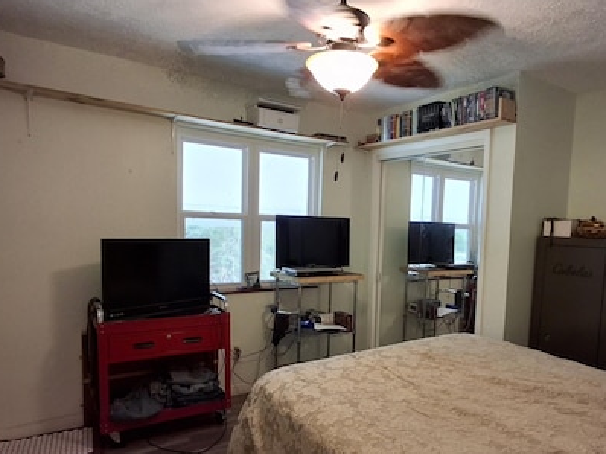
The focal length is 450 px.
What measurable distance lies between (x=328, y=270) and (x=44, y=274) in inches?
76.2

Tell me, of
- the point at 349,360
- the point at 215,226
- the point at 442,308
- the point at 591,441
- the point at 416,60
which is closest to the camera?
the point at 591,441

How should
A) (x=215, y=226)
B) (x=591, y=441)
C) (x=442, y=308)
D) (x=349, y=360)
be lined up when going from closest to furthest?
(x=591, y=441)
(x=349, y=360)
(x=215, y=226)
(x=442, y=308)

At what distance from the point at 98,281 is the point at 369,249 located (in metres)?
2.25

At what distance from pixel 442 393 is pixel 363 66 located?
4.68 feet

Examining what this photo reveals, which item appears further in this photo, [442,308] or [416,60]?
[442,308]

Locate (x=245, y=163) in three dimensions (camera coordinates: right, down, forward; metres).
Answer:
(-0.42, -0.48, 3.78)

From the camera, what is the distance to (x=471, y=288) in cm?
433

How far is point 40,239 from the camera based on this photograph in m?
3.02

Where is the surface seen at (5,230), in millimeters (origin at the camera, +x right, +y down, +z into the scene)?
(-1710, 48, 2944)

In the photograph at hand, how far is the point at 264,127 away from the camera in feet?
11.4

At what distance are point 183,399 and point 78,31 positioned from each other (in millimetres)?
2217

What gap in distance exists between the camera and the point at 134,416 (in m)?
2.75

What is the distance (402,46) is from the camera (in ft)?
8.55

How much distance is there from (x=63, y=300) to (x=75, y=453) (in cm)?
93

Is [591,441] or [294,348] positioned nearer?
[591,441]

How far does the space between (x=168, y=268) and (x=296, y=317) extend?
3.60 feet

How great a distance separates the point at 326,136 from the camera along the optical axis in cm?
378

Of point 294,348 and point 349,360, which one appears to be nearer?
point 349,360

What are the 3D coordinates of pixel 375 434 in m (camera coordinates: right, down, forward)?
(0.24, 0.69, 1.40)

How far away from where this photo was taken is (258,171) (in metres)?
3.80

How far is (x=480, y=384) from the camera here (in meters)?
1.84

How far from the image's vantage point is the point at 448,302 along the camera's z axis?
4.62 meters
